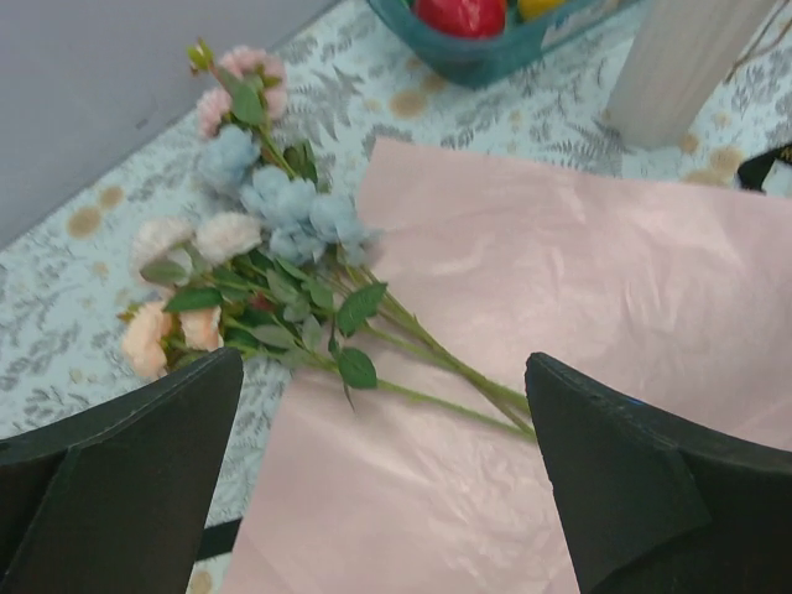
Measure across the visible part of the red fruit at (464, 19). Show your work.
True size: about 8.5 cm
Endpoints: (421, 19), (505, 19)
Size in the image = 505 - 421 = 84 px
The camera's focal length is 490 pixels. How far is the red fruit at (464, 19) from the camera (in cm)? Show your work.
Distance from the camera = focal length * true size / size in the image = 490 * 8.5 / 84 = 49.6 cm
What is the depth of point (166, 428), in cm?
10.0
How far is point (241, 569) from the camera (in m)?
0.401
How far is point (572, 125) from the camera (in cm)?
50.5
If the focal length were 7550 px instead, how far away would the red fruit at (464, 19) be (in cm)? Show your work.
Distance from the camera = focal length * true size / size in the image = 7550 * 8.5 / 84 = 764.0 cm
